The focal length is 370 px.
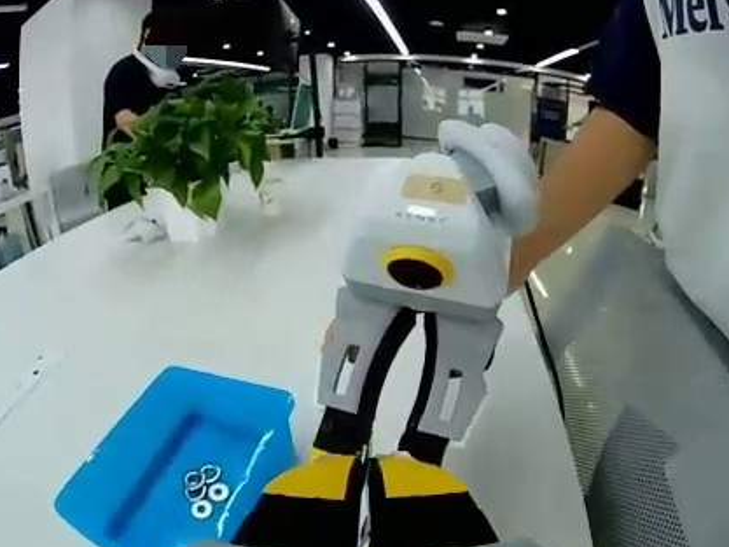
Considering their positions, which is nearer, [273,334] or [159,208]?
[273,334]

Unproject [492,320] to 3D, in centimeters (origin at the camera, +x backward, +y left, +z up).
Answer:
(-17.3, -6.3, -2.3)

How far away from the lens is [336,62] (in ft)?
18.687

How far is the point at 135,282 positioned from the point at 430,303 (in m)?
0.560

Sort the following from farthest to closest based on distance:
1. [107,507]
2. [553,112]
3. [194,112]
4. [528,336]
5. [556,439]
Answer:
[553,112] > [194,112] > [528,336] > [556,439] > [107,507]

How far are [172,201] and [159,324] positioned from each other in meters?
0.336

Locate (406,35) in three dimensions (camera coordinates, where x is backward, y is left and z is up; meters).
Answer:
(-4.967, -0.678, 3.806)

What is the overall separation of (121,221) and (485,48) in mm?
6219

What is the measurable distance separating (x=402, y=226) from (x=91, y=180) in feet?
2.257

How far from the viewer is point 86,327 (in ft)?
1.339

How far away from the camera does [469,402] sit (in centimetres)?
16.3

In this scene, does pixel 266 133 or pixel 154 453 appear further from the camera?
pixel 266 133

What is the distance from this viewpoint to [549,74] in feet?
16.432

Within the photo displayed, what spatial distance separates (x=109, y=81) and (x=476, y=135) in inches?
62.20

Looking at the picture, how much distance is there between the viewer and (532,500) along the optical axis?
21.2 centimetres

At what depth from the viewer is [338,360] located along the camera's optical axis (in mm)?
180

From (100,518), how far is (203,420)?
0.135m

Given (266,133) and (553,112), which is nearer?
(266,133)

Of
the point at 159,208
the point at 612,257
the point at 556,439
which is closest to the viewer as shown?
the point at 556,439

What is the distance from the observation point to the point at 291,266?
591 mm

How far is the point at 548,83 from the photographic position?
200.97 inches

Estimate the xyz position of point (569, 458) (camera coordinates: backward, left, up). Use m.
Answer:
(-0.241, -0.170, -0.151)

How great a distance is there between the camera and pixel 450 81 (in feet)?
18.324
